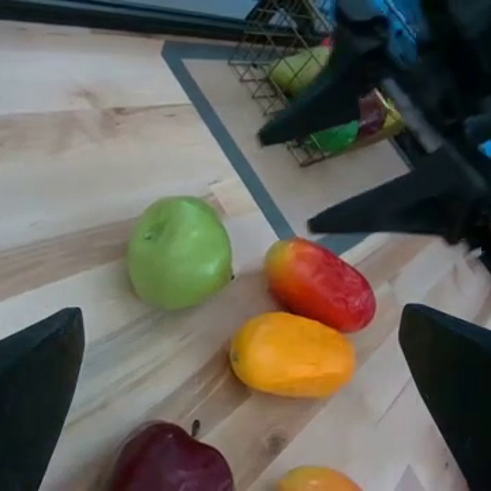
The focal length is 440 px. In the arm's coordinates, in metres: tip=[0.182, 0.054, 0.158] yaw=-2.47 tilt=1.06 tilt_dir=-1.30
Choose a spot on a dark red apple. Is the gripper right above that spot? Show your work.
Dark red apple: pixel (165, 463)
Where the gripper would land: (29, 440)
Error right in the picture ≈ 0.049 m
Error up in the picture ≈ -0.014 m
Picture right, in the arm's axes = (cos(yaw), sin(yaw)) = (cos(-2.47), sin(-2.47)) = (-0.783, -0.622)
Picture up, in the arm's axes = (-sin(yaw), cos(yaw)) = (0.622, -0.783)
Move = error right × picture right + error up × picture up = 0.049 × (-0.783, -0.622) + (-0.014) × (0.622, -0.783) = (-0.047, -0.020) m
Target = tip + move = (0.182, 0.054) + (-0.047, -0.020) = (0.135, 0.034) m
Distance to move = √((-0.047)² + (-0.020)²) = 0.051 m
Lined up (within 0.02 m)? 0.051 ≥ 0.02, so no
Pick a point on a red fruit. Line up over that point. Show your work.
Red fruit: pixel (321, 288)
Where the gripper would land: (29, 440)
Error right in the picture ≈ 0.189 m
Error up in the picture ≈ 0.124 m
Picture right, in the arm's axes = (cos(yaw), sin(yaw)) = (cos(-2.47), sin(-2.47)) = (-0.783, -0.622)
Picture up, in the arm's axes = (-sin(yaw), cos(yaw)) = (0.622, -0.783)
Move = error right × picture right + error up × picture up = 0.189 × (-0.783, -0.622) + 0.124 × (0.622, -0.783) = (-0.071, -0.215) m
Target = tip + move = (0.182, 0.054) + (-0.071, -0.215) = (0.111, -0.161) m
Distance to move = √((-0.071)² + (-0.215)²) = 0.226 m
Lined up already (within 0.02 m)? 0.226 ≥ 0.02, so no
